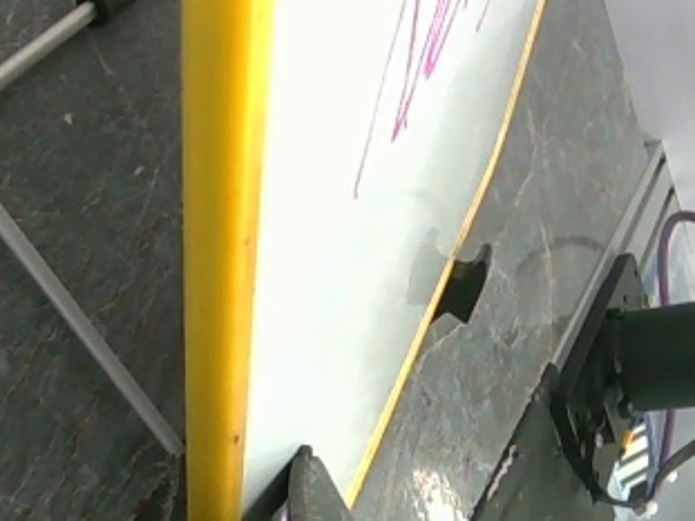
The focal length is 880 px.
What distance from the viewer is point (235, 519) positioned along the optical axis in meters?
0.109

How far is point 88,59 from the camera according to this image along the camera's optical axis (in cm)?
23.9

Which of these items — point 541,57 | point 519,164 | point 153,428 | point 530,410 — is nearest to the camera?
point 153,428

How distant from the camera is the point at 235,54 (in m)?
0.068

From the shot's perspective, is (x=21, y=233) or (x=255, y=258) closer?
(x=255, y=258)

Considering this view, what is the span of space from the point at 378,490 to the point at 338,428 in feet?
0.510

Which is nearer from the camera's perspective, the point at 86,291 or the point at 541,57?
the point at 86,291

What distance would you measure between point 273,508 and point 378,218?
50 millimetres

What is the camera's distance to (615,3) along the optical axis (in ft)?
2.440

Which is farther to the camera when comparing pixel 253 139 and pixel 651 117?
pixel 651 117

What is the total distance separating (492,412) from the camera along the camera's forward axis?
0.416 m

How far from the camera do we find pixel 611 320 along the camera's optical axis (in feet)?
1.811

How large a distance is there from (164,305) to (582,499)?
322mm

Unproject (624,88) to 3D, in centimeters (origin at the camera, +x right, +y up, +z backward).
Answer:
(21.7, 13.4, -74.1)

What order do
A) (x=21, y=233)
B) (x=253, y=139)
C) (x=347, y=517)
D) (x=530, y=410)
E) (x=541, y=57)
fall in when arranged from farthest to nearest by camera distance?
(x=541, y=57) → (x=530, y=410) → (x=21, y=233) → (x=347, y=517) → (x=253, y=139)

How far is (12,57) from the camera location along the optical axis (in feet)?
0.709

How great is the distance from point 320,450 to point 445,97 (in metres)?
0.073

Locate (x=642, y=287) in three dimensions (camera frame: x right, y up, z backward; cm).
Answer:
(20.5, -2.1, -64.0)

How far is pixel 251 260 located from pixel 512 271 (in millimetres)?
395

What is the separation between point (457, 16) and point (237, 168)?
97 mm

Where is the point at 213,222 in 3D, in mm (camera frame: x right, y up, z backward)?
(-12, 3, -77)

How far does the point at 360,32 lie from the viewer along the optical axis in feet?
0.326

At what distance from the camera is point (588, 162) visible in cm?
61.8
